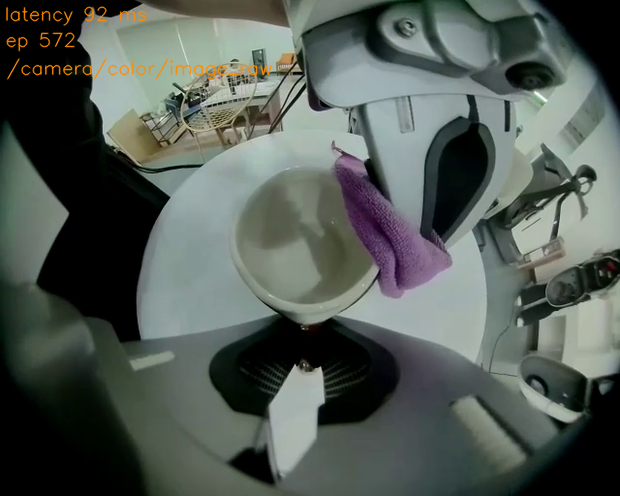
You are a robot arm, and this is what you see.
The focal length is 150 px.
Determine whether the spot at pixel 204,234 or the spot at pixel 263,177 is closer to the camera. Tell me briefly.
Closer: the spot at pixel 204,234
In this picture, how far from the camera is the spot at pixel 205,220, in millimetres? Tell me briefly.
That's 163 millimetres.
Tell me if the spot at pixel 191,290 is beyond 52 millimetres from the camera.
Yes.
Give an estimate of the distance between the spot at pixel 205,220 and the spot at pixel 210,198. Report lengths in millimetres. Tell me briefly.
They're about 39 millimetres apart.
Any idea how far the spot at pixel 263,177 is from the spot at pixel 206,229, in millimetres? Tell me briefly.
Around 104 millimetres, point to point.
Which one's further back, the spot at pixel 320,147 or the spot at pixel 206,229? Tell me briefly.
The spot at pixel 320,147.
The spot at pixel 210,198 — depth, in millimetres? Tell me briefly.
Roughly 179 millimetres.
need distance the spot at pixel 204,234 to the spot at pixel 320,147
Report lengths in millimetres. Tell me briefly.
It's about 229 millimetres.
